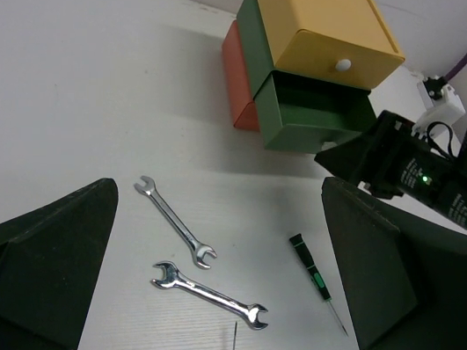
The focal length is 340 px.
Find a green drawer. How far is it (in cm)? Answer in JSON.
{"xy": [304, 113], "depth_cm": 56.3}
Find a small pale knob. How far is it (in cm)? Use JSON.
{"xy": [344, 64], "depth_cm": 47.7}
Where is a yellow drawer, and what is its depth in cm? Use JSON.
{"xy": [322, 18], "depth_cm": 45.0}
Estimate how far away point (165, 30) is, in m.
0.65
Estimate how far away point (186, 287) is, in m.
0.41
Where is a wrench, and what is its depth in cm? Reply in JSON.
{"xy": [173, 280], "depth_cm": 40.6}
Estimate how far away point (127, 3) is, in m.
0.65
